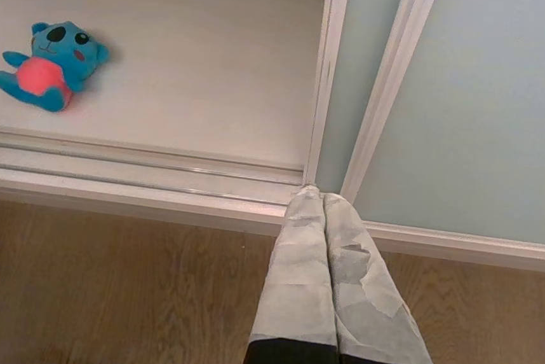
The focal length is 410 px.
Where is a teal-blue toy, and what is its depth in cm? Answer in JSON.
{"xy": [53, 73], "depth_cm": 70.2}
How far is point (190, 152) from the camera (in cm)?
73.3
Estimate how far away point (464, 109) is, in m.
0.42
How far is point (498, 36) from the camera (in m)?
0.34
